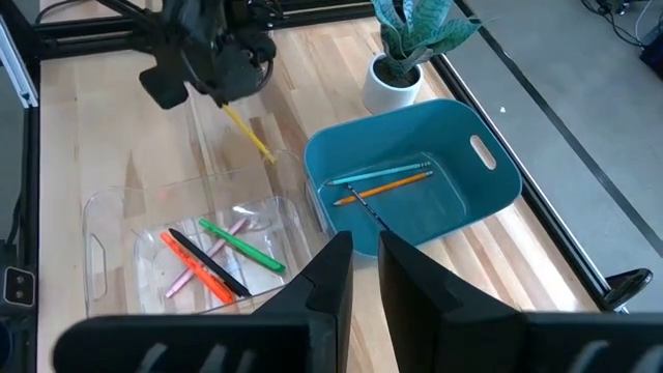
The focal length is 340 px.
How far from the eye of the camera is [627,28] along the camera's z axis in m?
2.53

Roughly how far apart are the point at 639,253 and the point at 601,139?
69.1cm

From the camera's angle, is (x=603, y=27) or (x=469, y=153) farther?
(x=603, y=27)

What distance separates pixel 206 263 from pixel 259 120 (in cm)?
26.3

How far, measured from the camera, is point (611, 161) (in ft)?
6.13

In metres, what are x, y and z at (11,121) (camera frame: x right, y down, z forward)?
(-0.515, -0.104, 0.526)

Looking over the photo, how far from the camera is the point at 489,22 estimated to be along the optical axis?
234.1 centimetres

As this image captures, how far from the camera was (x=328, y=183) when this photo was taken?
543 millimetres

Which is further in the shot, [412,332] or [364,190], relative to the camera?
[364,190]

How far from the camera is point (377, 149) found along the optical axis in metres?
0.54

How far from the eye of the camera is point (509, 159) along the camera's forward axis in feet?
1.54

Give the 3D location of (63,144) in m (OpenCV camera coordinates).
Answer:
(-0.430, -0.068, 0.521)

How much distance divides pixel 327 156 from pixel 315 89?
0.21 meters

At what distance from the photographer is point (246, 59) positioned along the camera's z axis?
38.7 cm

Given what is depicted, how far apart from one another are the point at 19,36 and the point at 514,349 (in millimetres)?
803

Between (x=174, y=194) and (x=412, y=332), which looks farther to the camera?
(x=174, y=194)

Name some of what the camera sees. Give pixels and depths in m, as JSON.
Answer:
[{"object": "orange pencil", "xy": [396, 184], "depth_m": 0.562}]

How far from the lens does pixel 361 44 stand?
725 millimetres
